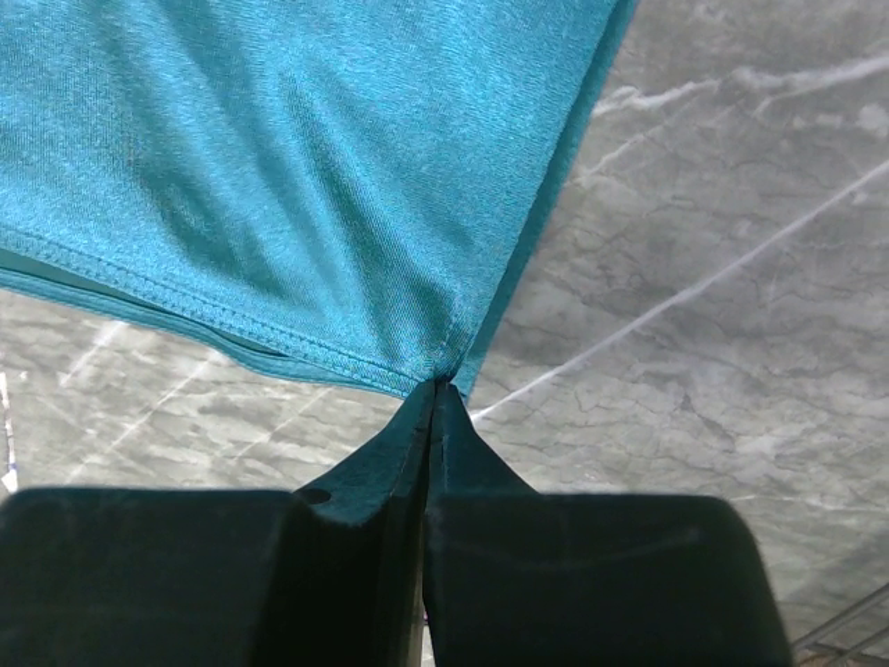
The cloth located at (x=303, y=186), left or right of the fingertips, and how much? No need to be exact. 3 cm left
What forward advance puts the fingertips level with the cloth located at (x=303, y=186)? No need to be exact. 4 cm
